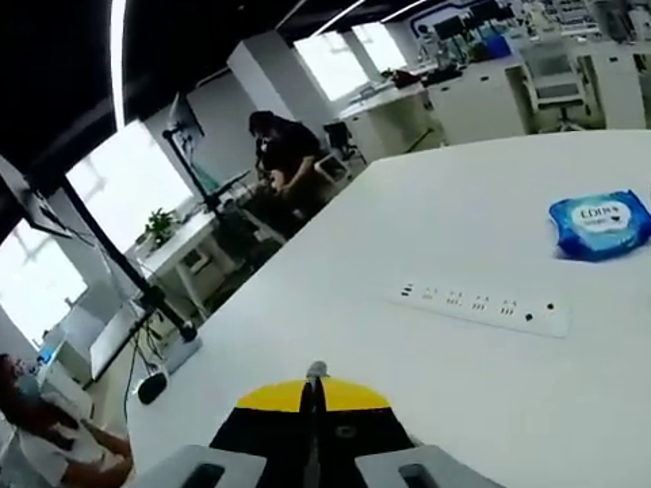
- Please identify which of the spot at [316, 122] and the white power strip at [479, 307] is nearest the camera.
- The white power strip at [479, 307].
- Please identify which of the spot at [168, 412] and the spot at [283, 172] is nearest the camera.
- The spot at [168, 412].
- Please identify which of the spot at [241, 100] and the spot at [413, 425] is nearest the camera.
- The spot at [413, 425].
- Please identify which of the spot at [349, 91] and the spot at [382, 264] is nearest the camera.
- The spot at [382, 264].
